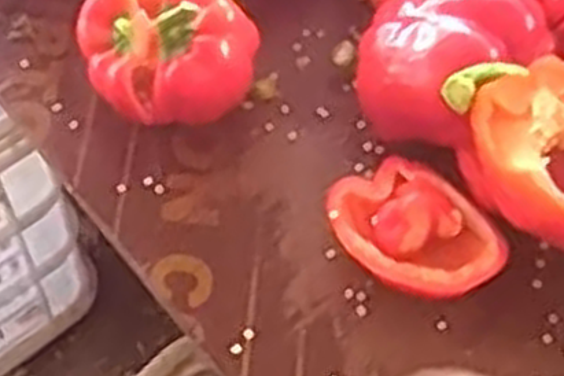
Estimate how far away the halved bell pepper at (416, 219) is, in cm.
53.9
